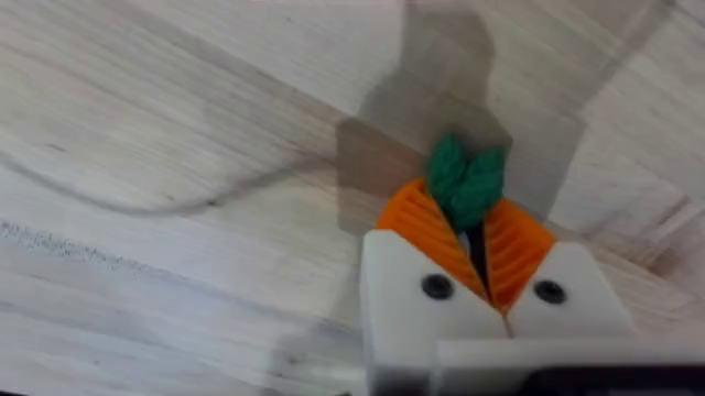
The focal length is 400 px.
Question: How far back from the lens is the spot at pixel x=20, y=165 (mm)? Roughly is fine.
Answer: Maybe 181 mm.

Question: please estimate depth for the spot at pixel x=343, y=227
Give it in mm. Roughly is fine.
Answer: 202 mm, roughly.

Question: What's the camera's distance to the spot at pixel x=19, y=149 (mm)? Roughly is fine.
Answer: About 176 mm.

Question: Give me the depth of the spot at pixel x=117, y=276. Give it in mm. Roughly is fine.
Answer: 219 mm, roughly.

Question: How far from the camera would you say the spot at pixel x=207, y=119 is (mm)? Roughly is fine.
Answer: Approximately 170 mm.

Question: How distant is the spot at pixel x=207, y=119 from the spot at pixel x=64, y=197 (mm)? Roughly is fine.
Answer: Best guess: 85 mm.

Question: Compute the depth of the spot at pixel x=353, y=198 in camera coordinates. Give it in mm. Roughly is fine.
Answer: That's 193 mm.

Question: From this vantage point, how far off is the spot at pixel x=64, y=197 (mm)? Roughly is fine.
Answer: Roughly 191 mm.

